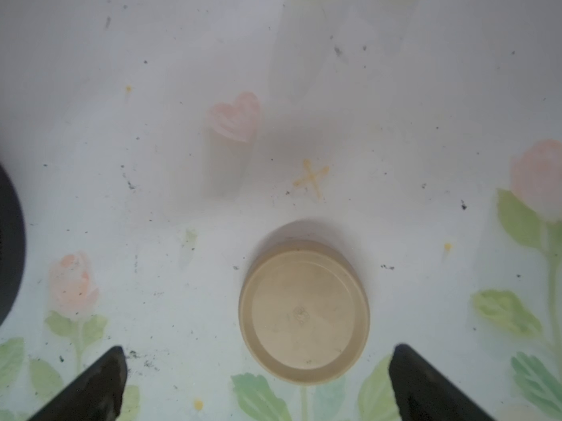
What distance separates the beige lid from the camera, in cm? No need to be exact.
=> 18 cm
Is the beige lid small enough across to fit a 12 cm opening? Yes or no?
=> yes
